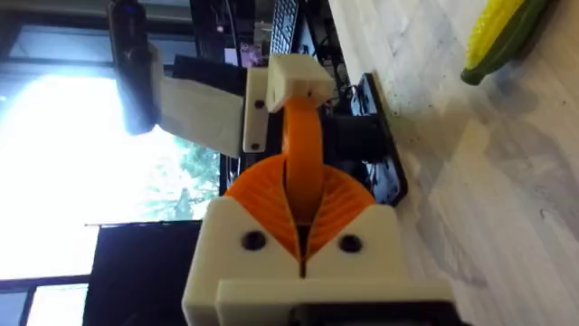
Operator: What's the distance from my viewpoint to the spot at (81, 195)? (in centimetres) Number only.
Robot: 261.3
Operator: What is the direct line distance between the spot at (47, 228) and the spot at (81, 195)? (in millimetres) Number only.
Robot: 324
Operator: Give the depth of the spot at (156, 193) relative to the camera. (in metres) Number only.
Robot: 2.771
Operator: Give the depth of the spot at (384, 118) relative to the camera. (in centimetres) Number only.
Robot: 43.9
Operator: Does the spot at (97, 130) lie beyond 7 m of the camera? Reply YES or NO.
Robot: NO
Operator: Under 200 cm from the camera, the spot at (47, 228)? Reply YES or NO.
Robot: NO
